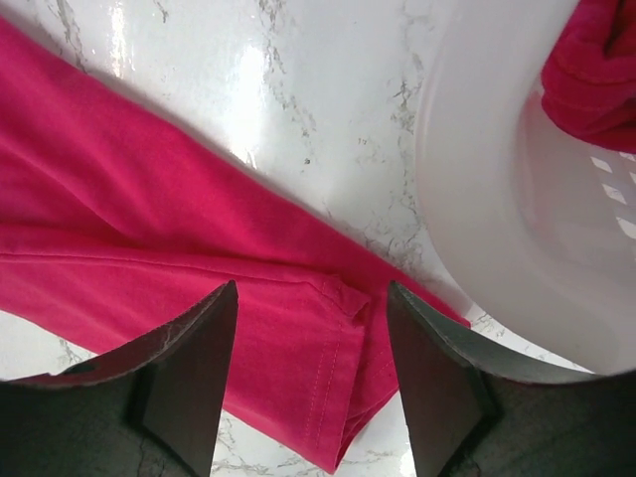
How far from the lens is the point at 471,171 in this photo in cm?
15.2

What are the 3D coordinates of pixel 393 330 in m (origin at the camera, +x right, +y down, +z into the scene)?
(0.027, 0.032, 0.137)

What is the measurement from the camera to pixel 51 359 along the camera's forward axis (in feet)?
0.988

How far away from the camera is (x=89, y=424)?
53 millimetres

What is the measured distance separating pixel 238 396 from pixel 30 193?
16.5 cm

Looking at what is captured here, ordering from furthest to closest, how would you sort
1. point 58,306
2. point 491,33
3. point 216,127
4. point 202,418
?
point 58,306
point 216,127
point 491,33
point 202,418

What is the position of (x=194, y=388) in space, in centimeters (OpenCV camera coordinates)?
(-3.0, 3.7, 9.6)

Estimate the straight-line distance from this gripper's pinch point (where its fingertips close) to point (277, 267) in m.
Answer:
0.043

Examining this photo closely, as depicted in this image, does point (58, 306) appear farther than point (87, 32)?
Yes

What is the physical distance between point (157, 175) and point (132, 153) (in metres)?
0.015

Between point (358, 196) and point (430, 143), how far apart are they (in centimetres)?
3.9

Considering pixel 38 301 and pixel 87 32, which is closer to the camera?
pixel 87 32

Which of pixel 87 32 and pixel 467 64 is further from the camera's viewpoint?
pixel 87 32

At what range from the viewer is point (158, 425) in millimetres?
75

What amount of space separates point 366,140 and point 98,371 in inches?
5.06

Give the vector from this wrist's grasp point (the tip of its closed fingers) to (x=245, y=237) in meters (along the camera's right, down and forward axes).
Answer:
(-0.032, -0.022, 0.039)

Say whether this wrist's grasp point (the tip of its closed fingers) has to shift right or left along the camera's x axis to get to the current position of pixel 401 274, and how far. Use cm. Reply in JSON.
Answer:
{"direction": "right", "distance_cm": 4.2}

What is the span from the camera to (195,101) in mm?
175

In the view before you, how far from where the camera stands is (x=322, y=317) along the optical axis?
19.6 centimetres

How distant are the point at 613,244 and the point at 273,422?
19.7 centimetres

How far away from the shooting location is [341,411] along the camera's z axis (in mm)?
222

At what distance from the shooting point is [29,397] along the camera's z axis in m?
0.044

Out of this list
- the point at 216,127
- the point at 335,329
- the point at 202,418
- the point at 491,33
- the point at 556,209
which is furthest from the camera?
the point at 335,329

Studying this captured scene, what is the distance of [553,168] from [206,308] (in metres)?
0.137

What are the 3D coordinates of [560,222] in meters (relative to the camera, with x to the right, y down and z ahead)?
(0.099, -0.007, 0.156)

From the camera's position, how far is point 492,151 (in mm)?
147

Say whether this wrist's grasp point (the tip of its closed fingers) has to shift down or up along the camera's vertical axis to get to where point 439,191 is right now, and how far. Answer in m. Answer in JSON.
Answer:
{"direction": "up", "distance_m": 0.041}
